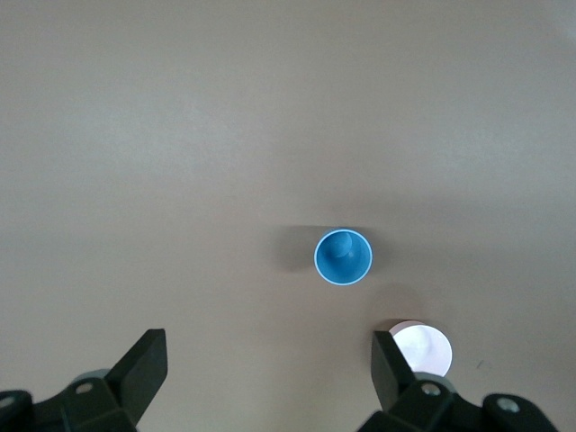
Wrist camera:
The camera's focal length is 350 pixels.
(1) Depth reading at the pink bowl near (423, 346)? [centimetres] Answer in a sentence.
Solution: It's about 62.1 centimeters away.
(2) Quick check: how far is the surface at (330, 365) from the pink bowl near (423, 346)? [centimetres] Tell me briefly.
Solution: Somewhere around 17.1 centimeters.
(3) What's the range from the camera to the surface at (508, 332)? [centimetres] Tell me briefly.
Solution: Roughly 63.3 centimeters.
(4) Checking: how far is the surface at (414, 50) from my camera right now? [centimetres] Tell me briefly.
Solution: Looks like 56.7 centimeters.
